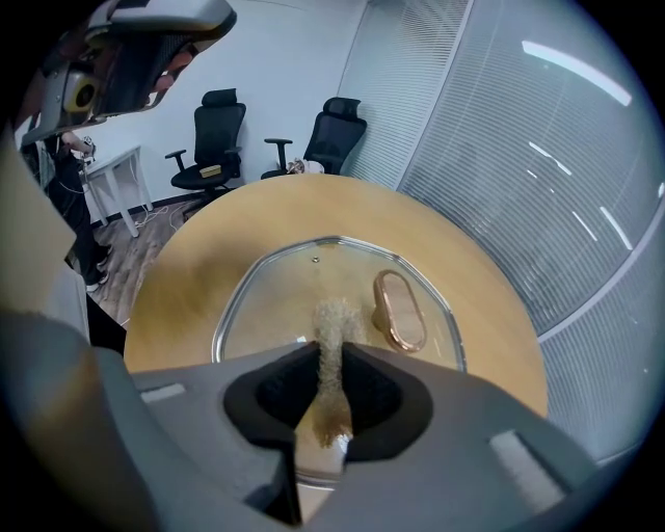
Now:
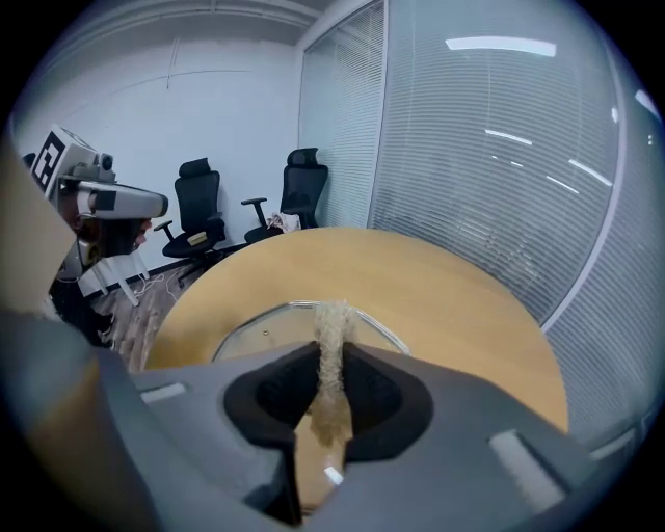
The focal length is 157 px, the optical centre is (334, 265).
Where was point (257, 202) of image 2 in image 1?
[281, 142]
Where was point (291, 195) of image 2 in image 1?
[319, 143]
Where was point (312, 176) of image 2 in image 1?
[347, 128]
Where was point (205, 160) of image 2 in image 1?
[233, 91]
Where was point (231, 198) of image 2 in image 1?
[253, 137]
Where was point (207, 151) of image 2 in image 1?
[237, 82]
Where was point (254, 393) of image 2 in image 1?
on the gripper
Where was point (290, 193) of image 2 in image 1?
[319, 141]
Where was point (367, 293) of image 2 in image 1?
[406, 251]
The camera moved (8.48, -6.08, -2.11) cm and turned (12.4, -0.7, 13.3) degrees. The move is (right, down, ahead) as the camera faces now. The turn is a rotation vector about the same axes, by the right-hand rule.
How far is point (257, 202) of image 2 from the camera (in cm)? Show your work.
Match in image 1: (281, 142)
Lens distortion: too large to triangulate
Estimated depth: about 129.4 cm
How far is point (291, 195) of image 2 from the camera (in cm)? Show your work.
Match in image 1: (319, 143)
Lens distortion: too large to triangulate
Estimated depth: about 142.8 cm
